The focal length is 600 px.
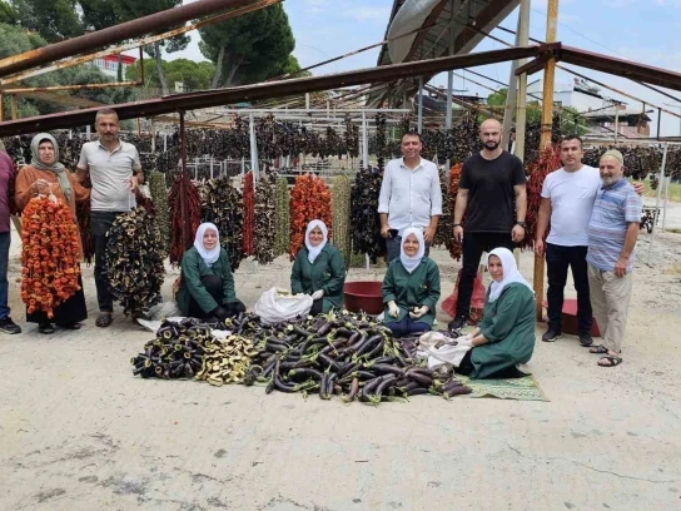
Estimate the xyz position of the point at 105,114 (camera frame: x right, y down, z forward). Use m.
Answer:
(-2.22, -1.33, 5.81)

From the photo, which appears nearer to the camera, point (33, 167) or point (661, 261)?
point (33, 167)

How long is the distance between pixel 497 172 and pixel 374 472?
3.24 meters

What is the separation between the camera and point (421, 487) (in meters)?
3.12

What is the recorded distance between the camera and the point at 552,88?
5.98m

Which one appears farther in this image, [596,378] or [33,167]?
[33,167]

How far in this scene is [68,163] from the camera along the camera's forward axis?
819 cm

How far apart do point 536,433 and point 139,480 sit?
2.36 meters

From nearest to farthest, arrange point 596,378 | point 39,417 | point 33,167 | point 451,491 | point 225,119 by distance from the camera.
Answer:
point 451,491
point 39,417
point 596,378
point 33,167
point 225,119

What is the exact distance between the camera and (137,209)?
19.7 ft

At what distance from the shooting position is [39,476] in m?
3.27

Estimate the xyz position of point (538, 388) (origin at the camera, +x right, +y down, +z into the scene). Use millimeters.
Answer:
(1501, 1008, 4503)

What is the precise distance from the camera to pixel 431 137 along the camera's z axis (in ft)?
29.3

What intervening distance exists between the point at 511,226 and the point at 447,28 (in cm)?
551

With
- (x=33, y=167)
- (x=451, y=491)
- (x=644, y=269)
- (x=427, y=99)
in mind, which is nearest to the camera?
(x=451, y=491)

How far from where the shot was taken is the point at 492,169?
556cm

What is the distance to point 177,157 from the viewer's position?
13.3m

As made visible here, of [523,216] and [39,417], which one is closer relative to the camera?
[39,417]

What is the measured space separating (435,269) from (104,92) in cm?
3239

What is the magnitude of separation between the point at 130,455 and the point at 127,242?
276 cm

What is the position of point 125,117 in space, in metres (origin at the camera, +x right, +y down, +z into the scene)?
(-2.16, -1.40, 6.19)

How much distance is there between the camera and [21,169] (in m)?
5.85

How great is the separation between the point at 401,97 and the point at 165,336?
40.4 ft
